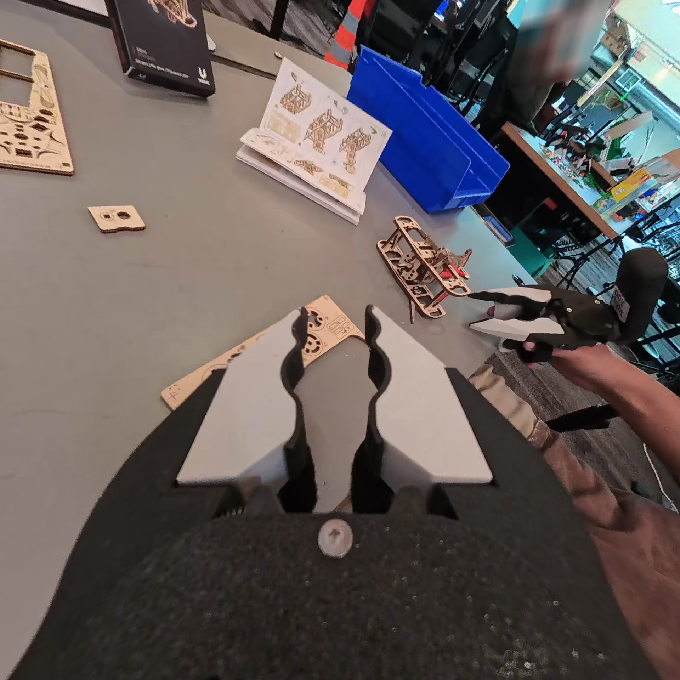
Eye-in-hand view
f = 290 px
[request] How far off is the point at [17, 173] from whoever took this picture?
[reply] Depth: 0.204 meters.
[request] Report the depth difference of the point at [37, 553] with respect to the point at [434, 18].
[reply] Around -2.386 meters, I think.
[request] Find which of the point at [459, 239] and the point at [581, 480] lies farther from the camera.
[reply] I'd go with the point at [459, 239].
